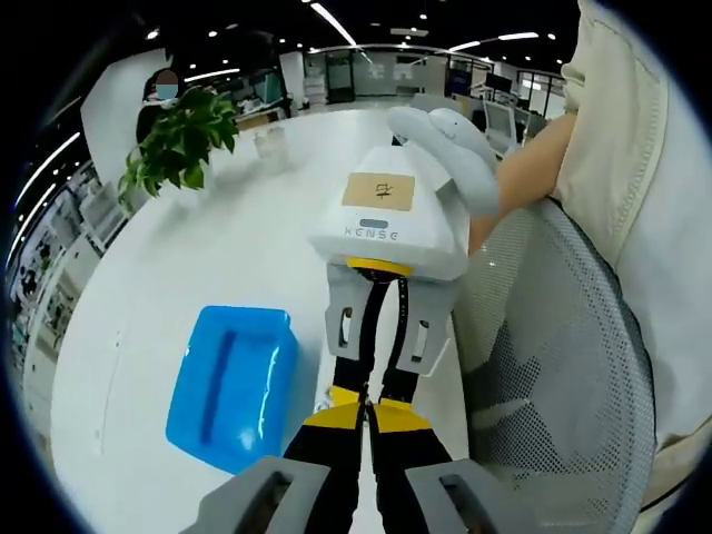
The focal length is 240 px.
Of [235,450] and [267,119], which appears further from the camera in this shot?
[267,119]

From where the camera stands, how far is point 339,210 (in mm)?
78

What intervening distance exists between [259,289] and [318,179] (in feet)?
1.102

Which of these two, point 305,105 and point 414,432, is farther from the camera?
point 305,105

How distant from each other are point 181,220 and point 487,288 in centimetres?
72.2

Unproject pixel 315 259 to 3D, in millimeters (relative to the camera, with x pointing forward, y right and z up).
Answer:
(343, -80, 46)

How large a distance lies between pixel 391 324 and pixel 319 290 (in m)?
0.105

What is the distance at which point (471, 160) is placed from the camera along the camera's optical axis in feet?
0.213

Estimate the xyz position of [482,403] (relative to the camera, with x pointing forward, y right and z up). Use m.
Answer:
(0.237, 0.137, -0.137)

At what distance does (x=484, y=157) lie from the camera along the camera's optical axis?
2.58 inches

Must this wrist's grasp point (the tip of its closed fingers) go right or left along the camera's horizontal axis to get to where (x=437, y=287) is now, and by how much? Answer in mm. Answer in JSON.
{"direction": "right", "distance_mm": 37}

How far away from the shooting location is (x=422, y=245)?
0.073m

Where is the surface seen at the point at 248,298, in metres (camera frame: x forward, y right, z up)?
(0.303, -0.171, -0.012)

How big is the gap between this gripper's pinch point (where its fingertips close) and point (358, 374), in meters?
0.033

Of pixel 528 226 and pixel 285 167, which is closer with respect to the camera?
pixel 528 226

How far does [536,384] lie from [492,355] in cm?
7.1

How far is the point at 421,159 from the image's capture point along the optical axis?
0.252 feet

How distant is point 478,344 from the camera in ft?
0.881

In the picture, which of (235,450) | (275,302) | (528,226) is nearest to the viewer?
(235,450)

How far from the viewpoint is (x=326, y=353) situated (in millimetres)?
253

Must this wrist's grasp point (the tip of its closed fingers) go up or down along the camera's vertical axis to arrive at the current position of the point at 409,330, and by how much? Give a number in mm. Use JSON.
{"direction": "up", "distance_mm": 34}

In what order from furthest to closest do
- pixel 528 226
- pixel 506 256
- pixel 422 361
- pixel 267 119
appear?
pixel 267 119
pixel 506 256
pixel 528 226
pixel 422 361

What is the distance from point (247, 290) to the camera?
31.2cm

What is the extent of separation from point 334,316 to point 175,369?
0.914ft

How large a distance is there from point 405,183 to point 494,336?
248mm

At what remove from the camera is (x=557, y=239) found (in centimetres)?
18.2

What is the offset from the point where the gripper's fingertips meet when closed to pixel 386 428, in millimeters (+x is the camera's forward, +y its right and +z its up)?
(-34, 4, 3)
